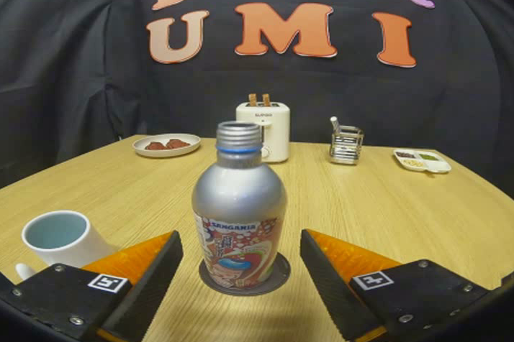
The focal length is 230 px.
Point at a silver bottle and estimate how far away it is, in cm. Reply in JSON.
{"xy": [239, 210], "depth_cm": 15.0}
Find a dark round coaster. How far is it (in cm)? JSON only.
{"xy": [279, 279], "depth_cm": 21.0}
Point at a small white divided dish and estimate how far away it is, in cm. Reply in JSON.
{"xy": [422, 161], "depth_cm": 51.8}
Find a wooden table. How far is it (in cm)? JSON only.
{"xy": [400, 210], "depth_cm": 32.3}
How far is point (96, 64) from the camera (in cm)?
97.0
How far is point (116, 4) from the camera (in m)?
0.91
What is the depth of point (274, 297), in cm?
18.4
